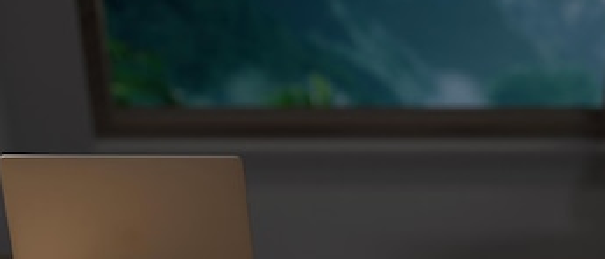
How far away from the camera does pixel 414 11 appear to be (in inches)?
246

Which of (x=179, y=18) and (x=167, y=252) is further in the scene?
(x=179, y=18)

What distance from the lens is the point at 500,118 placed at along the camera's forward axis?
6.22 meters

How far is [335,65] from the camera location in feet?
20.6

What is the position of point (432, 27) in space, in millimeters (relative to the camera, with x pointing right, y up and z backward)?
(509, 403, -6269)

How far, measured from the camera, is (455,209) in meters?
6.27

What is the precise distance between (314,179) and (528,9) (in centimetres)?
107

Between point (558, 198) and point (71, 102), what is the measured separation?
6.32 ft

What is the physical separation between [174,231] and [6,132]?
314 centimetres

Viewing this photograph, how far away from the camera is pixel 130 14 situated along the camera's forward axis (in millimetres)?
6094

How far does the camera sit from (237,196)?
3.00 meters

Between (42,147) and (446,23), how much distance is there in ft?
5.35

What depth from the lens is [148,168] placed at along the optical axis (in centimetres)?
304

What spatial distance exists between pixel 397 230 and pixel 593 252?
0.78 metres

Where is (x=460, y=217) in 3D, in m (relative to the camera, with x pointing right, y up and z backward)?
(0.62, -0.35, -6.27)

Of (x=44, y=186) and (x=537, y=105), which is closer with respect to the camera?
(x=44, y=186)

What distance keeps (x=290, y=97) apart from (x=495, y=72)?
0.81 meters

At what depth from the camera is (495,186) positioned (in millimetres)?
6259

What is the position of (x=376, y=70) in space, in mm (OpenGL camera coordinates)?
(289, 231, -6276)

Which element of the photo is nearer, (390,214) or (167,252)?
(167,252)

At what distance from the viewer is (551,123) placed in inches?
245
